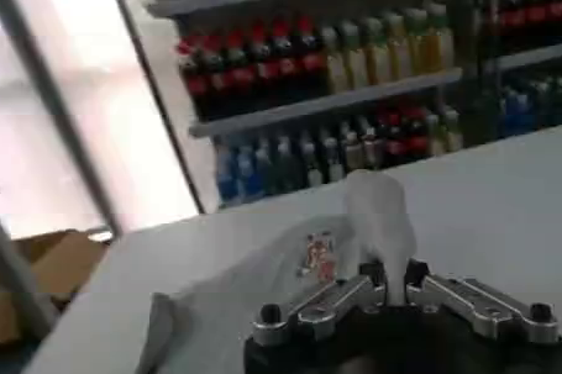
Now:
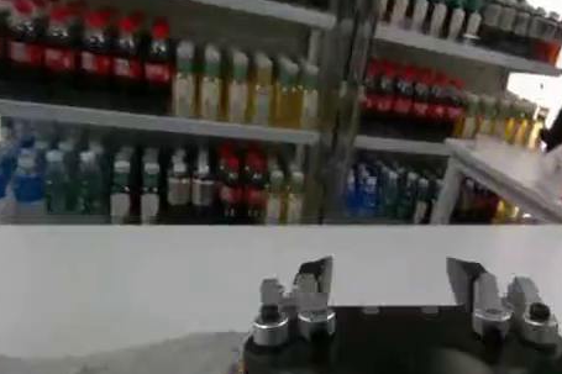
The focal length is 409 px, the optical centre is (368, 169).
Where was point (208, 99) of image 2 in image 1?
[357, 69]
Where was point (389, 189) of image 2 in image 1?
[542, 101]
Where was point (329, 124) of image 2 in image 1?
[470, 56]
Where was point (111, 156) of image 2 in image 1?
[296, 141]
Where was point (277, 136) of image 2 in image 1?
[422, 83]
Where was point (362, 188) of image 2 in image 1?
[514, 108]
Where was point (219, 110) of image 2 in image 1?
[369, 76]
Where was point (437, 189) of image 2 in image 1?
out of view
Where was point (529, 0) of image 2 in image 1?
out of view
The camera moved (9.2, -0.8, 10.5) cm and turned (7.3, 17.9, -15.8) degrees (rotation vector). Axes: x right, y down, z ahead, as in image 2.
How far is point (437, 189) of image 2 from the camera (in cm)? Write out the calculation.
Match in image 1: out of view, so can't triangulate
Estimated depth ≈ 156.6 cm
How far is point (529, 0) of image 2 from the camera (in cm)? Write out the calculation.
Match in image 1: out of view, so can't triangulate
Estimated depth ≈ 191.3 cm
